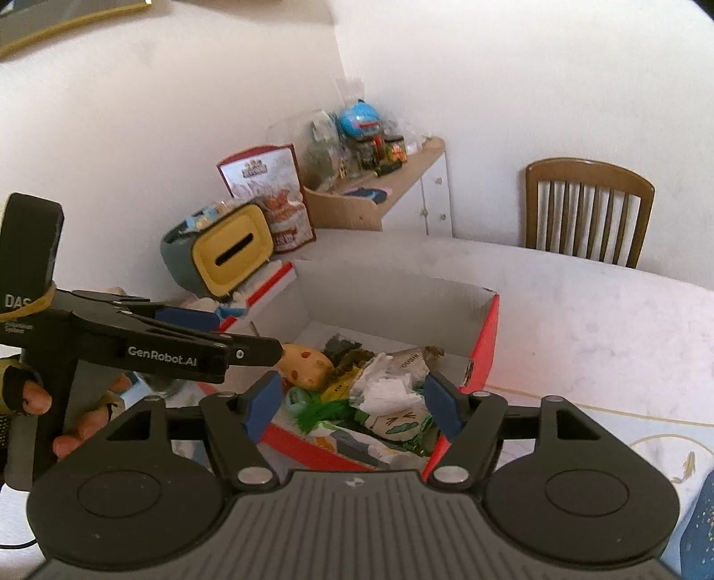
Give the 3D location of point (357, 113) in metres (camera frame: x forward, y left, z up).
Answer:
(1.029, -0.013, 0.635)

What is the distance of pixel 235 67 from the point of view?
681 mm

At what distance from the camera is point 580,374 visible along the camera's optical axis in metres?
0.33

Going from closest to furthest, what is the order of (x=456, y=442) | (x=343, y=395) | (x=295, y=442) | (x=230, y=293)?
1. (x=456, y=442)
2. (x=295, y=442)
3. (x=343, y=395)
4. (x=230, y=293)

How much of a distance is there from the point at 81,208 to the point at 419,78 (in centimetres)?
107.9

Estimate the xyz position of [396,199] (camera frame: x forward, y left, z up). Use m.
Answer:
(0.773, -0.102, 0.235)

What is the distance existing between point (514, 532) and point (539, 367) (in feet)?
1.23

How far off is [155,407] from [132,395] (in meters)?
0.51

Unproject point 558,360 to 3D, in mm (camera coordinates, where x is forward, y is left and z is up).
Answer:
(353, -254, -78)

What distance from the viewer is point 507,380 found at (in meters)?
0.35

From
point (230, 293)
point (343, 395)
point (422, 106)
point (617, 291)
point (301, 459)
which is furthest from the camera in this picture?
point (422, 106)

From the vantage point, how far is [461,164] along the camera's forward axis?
1111 mm

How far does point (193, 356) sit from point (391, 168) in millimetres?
890

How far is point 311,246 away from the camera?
71.3cm

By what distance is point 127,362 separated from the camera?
129 mm

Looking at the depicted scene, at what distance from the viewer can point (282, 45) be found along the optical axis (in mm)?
787

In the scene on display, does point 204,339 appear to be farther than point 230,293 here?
No

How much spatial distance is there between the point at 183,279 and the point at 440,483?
634mm

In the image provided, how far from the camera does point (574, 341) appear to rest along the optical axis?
367mm

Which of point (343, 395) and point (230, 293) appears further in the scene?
point (230, 293)

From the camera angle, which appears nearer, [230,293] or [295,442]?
[295,442]

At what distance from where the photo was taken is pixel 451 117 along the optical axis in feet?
3.32

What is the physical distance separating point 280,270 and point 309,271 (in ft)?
0.13
